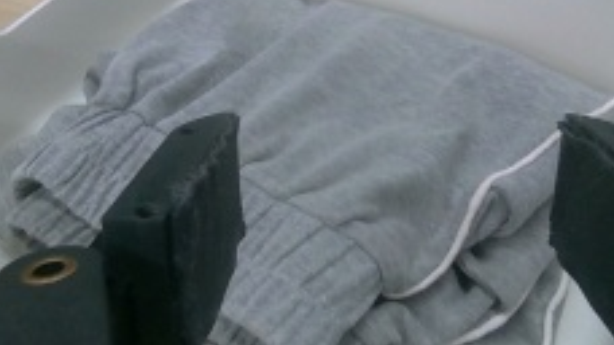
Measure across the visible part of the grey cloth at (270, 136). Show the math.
True size ≈ 18.2 cm
Edges: (143, 33), (494, 319)
Size in the image = sqrt((494 - 143)^2 + (319 - 33)^2) = 453 px
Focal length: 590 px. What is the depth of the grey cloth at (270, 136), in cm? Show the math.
Distance = focal length * true size / size in the image = 590 * 18.2 / 453 = 23.7 cm
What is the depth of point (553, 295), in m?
0.204
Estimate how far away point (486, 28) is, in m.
0.257
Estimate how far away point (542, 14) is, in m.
0.236
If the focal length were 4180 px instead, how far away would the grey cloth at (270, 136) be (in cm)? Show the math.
Distance = focal length * true size / size in the image = 4180 * 18.2 / 453 = 167.9 cm
